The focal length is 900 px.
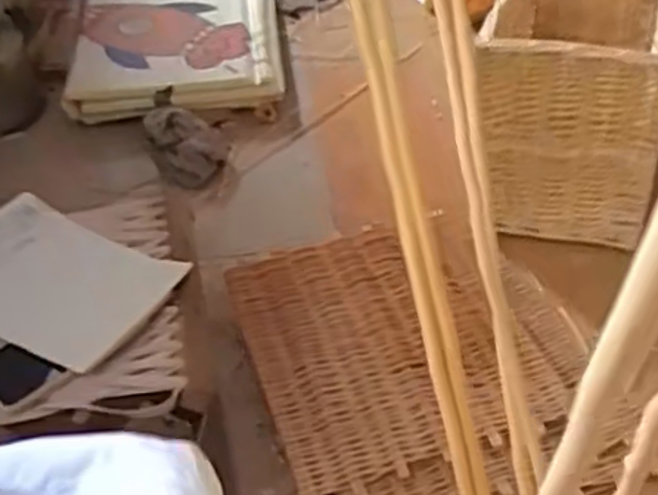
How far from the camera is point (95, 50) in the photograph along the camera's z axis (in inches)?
60.73

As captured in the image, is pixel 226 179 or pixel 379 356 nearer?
pixel 379 356

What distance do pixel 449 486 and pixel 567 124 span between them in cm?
51.1

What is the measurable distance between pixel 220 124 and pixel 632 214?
2.175ft

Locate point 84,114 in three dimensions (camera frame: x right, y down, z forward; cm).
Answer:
(-39.8, -21.6, 146.7)

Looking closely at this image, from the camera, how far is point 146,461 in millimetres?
325

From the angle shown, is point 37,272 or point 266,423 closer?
point 37,272

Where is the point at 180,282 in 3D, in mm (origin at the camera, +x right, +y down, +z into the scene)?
(-137, 33, 833)

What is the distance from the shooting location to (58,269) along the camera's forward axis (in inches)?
33.94

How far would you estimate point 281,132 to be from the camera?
150.4 centimetres

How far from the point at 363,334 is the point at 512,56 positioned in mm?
401

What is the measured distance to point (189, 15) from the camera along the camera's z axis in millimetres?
1590

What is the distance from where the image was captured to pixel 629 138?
1.178 meters

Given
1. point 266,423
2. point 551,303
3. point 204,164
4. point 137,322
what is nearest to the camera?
point 137,322

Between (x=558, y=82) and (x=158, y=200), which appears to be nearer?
(x=158, y=200)

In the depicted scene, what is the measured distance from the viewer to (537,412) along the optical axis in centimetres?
100.2

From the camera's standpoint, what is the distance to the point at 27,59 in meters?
1.417

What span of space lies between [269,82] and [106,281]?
0.708 meters

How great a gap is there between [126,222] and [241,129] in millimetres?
570

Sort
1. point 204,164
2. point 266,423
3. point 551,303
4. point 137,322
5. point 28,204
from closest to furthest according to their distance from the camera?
point 137,322 < point 28,204 < point 266,423 < point 551,303 < point 204,164

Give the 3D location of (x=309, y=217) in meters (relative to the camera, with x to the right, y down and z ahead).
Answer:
(-0.030, -0.044, 1.342)

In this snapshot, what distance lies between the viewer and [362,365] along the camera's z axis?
1073 millimetres

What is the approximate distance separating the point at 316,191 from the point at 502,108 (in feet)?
1.099
